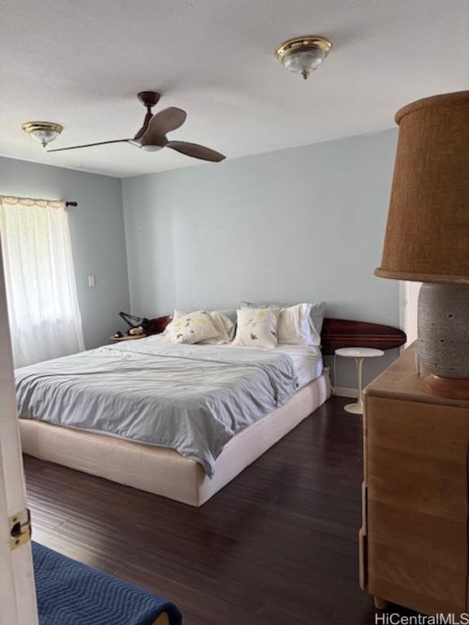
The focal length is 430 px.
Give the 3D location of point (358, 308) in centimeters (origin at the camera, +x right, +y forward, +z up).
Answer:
(116, 404, 4)

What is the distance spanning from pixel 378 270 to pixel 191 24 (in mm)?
1482

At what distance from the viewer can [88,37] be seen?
77.0 inches

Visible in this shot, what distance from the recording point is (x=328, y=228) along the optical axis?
4.07m

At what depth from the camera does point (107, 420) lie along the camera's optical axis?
2.67 m

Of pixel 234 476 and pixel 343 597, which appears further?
pixel 234 476

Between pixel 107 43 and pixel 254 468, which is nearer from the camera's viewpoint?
pixel 107 43

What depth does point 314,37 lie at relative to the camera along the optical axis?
2020 millimetres

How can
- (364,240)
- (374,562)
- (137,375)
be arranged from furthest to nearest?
(364,240), (137,375), (374,562)

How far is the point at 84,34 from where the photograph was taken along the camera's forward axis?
193 cm

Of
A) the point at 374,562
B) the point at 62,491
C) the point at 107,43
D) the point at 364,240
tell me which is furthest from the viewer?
the point at 364,240

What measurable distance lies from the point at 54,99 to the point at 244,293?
8.36 feet

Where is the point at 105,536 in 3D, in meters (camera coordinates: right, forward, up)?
(-0.64, 2.13, -1.11)

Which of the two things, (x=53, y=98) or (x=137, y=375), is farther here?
(x=137, y=375)

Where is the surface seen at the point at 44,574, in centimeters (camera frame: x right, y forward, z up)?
(-57, 130, -79)

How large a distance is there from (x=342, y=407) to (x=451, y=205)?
10.3 ft

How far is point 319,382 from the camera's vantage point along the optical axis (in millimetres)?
3945

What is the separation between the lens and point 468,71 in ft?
8.03

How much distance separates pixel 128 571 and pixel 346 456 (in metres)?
1.62

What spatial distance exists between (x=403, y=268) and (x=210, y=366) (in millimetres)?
2359

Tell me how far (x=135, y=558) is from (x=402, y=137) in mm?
1998

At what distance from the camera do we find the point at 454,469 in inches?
54.0

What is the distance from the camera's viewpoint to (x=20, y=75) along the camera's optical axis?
229cm
